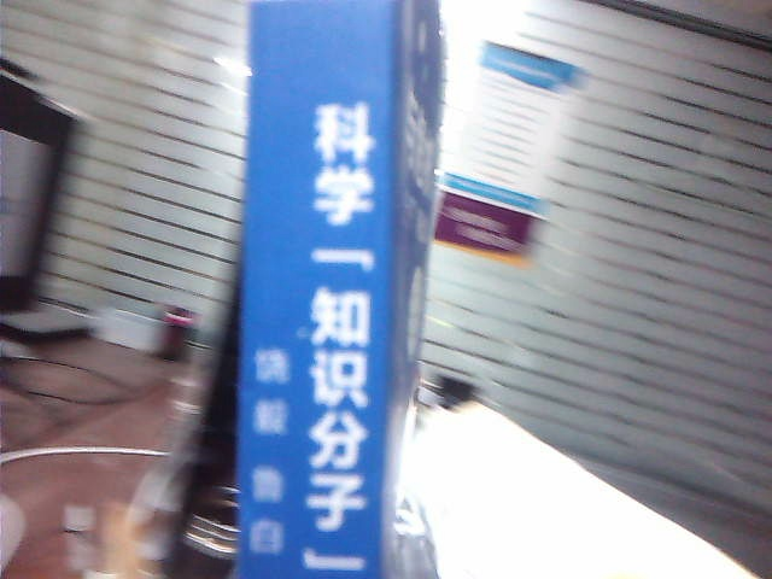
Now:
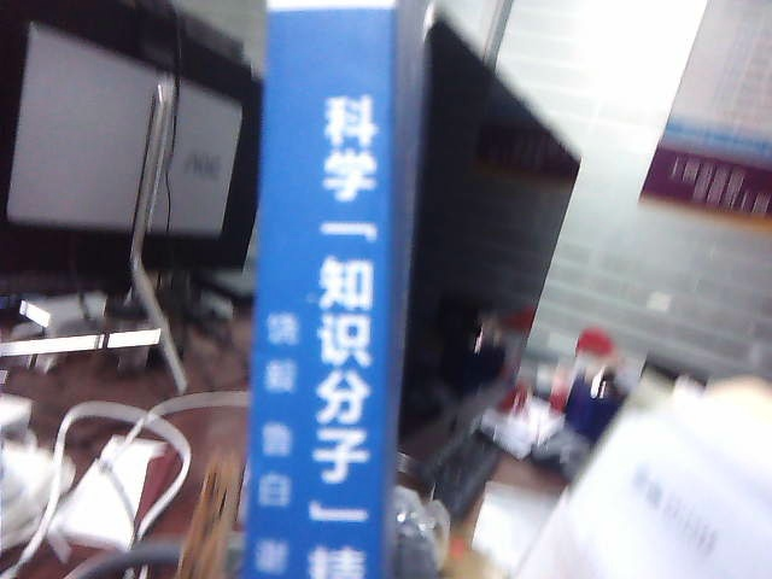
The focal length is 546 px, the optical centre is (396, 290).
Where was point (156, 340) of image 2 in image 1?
out of view
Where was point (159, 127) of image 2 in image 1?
out of view
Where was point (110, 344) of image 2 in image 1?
out of view
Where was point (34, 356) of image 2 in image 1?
out of view
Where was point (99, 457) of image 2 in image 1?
out of view
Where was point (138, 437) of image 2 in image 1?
out of view
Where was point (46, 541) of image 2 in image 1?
out of view
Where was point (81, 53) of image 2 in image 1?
out of view
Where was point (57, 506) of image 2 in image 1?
out of view
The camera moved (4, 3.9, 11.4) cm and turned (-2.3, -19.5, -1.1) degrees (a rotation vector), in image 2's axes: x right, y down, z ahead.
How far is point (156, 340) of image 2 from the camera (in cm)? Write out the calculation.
Match in image 1: out of view, so can't triangulate
Depth by eye ≈ 85.1 cm
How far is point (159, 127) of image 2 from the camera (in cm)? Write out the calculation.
Match in image 1: out of view, so can't triangulate
Depth by eye ≈ 83.4 cm
